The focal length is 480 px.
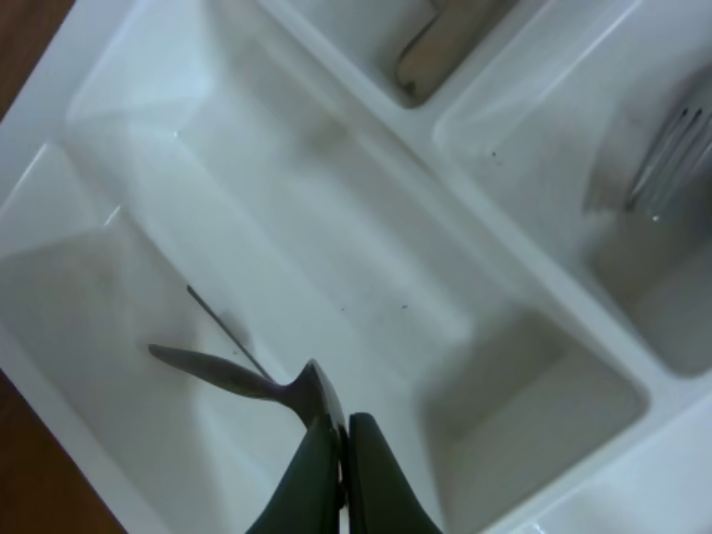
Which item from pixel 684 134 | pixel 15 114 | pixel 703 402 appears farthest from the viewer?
pixel 15 114

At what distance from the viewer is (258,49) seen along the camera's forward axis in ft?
0.636

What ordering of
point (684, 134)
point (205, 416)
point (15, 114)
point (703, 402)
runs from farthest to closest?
point (205, 416)
point (15, 114)
point (684, 134)
point (703, 402)

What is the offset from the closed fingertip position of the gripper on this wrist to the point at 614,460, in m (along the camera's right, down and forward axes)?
(0.073, 0.019, 0.037)

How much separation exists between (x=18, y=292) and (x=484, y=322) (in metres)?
0.194

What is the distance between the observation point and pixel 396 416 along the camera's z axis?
7.70 inches

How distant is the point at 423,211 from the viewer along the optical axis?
186 mm

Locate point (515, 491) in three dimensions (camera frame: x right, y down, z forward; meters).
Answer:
(0.048, 0.068, 0.145)

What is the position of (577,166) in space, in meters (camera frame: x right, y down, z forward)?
(0.078, -0.035, 0.169)

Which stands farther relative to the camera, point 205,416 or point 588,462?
point 205,416

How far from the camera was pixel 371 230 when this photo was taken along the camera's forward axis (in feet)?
0.642

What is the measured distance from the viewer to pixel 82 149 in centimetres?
17.7

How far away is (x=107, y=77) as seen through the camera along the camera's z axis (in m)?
0.169

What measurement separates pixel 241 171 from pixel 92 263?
90 mm

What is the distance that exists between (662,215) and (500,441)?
3.68 inches

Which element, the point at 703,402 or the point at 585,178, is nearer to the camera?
the point at 703,402

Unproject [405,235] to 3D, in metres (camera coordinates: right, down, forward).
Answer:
(0.020, -0.013, 0.192)

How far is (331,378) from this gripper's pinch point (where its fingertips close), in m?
0.111

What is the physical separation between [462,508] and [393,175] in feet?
0.392

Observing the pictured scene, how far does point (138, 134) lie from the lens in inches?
7.55

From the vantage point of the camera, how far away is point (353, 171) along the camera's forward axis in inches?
7.66

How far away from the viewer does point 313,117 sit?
0.642 feet

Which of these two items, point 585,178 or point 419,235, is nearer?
point 585,178

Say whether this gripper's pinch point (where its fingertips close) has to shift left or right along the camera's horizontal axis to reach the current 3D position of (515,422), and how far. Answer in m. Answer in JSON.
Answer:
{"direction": "right", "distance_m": 0.056}

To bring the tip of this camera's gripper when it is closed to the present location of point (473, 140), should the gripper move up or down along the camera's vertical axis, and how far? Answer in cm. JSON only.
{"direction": "up", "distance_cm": 7.4}

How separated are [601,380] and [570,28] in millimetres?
111

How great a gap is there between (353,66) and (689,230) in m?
0.121
